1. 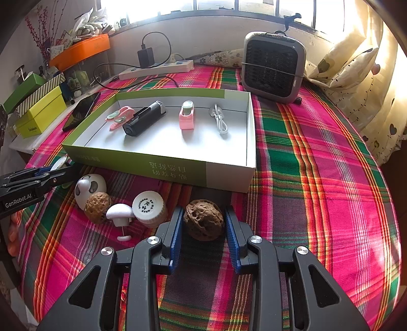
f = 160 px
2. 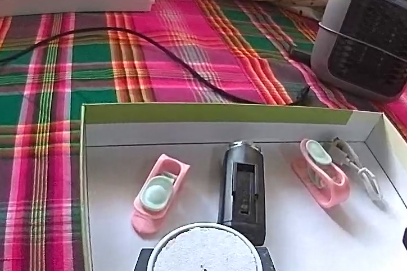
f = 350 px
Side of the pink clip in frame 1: left.
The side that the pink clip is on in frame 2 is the right.
